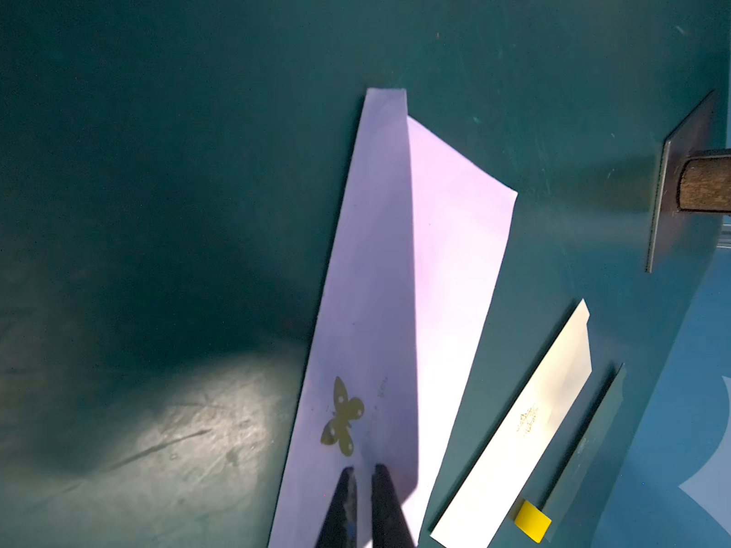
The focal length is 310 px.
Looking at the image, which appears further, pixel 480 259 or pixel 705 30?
pixel 705 30

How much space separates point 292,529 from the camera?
12.3cm

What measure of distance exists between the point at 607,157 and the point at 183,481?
0.315 metres

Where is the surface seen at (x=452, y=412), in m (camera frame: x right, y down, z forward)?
(0.055, 0.082, 0.188)

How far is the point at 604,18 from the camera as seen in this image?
189 millimetres

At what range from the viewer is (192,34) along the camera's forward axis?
0.272 ft

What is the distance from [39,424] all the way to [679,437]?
83.3 cm

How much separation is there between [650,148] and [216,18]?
35.1 centimetres

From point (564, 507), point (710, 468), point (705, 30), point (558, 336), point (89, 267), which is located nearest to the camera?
point (89, 267)

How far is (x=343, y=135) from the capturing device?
0.112 meters

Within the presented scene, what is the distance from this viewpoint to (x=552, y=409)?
0.281 meters

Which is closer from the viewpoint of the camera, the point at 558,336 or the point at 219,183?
the point at 219,183

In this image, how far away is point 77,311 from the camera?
79 mm

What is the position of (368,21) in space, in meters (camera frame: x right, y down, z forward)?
(0.001, -0.080, 0.109)

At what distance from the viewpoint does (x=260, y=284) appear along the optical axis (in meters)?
0.104

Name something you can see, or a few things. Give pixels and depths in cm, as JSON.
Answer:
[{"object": "purple envelope", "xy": [453, 265], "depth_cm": 15.9}]

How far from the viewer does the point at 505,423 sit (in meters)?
0.232

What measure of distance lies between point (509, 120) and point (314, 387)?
6.06 inches
